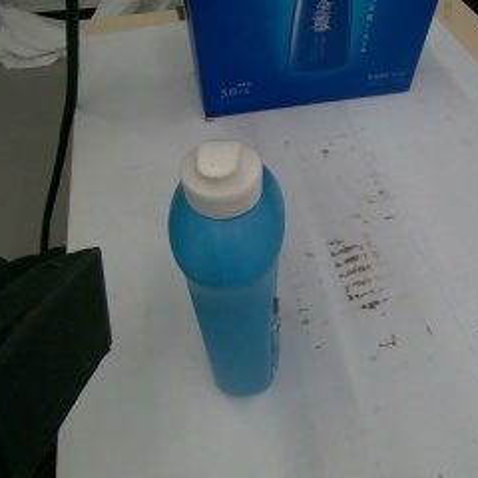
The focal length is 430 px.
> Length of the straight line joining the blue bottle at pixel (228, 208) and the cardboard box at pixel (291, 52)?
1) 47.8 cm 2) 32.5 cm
2) 32.5 cm
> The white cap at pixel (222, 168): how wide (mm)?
30 mm
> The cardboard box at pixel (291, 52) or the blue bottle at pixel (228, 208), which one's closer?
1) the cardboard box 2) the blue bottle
2) the blue bottle
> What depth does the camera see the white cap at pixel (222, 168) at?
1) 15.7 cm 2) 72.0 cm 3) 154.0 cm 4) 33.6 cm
1) 15.7 cm
